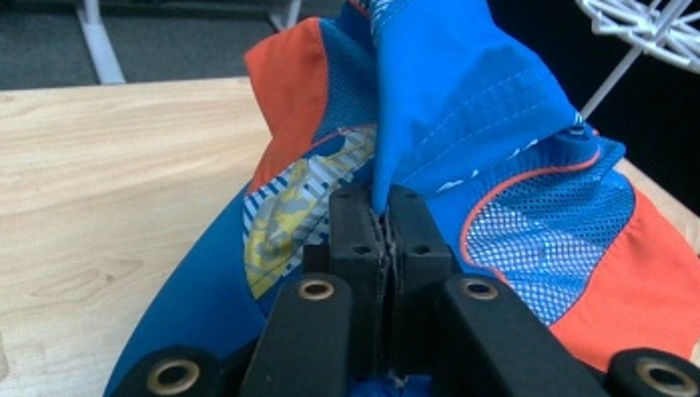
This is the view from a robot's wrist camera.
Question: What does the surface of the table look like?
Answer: It has a light wood-grain pattern.

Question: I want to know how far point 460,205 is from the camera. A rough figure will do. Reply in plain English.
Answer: Relative to the camera, point 460,205 sits at a depth of 143 mm.

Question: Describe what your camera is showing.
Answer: A black two-fingered gripper is holding a blue and orange piece of fabric with mesh panels above a light wooden table.

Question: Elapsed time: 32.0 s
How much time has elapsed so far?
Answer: 32.0 s have elapsed.

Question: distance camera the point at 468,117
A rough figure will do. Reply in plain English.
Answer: The point at 468,117 is at a depth of 143 mm.

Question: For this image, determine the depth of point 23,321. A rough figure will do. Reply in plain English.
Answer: Looking through the camera, point 23,321 is about 229 mm away.

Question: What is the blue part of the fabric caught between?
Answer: Your gripper's black fingers

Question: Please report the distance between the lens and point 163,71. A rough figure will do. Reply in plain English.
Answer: From the viewpoint of this photo, point 163,71 is 1393 mm away.

